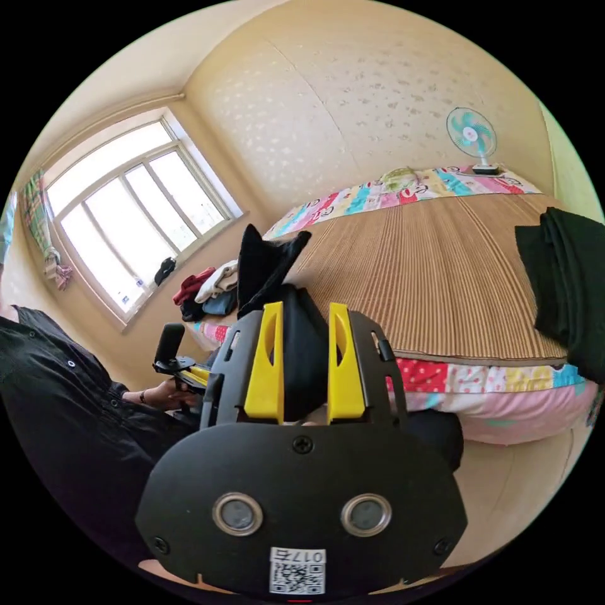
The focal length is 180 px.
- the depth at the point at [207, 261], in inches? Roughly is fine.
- 66 inches.
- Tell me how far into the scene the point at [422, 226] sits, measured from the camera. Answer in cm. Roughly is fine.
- 53 centimeters.
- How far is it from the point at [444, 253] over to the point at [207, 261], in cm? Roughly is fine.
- 193 centimeters.
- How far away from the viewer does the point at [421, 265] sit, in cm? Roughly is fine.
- 42 centimeters.
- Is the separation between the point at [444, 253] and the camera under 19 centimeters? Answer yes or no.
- No.
